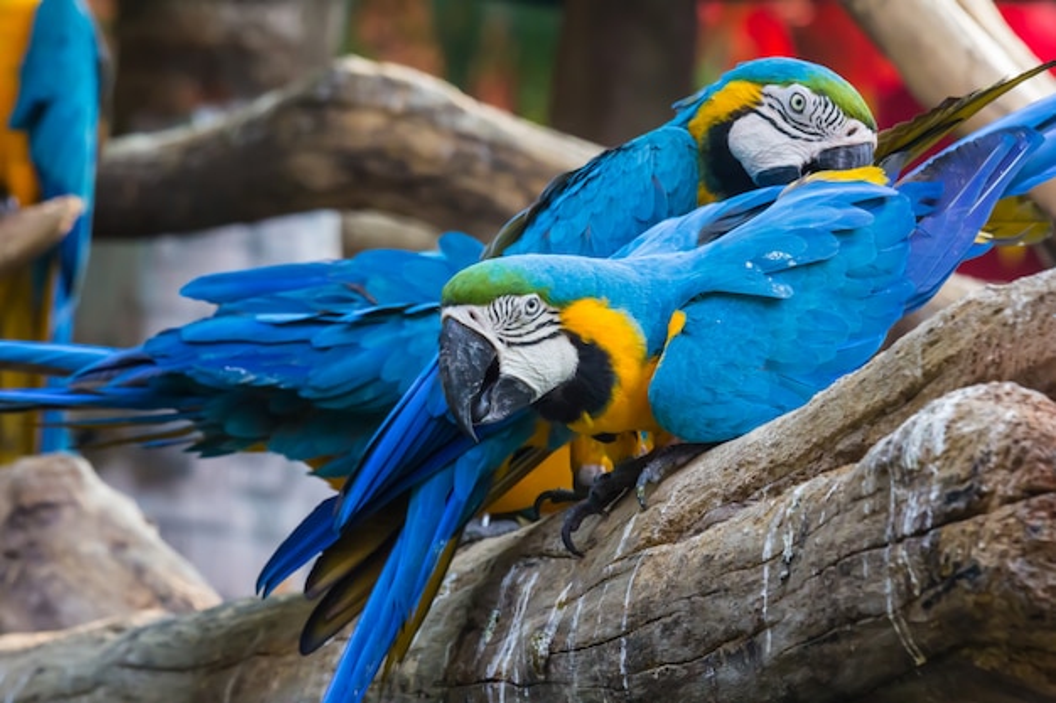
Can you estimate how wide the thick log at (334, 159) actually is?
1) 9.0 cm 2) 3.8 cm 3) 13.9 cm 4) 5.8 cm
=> 3)
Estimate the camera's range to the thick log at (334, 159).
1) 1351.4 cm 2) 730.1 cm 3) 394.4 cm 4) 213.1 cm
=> 4)
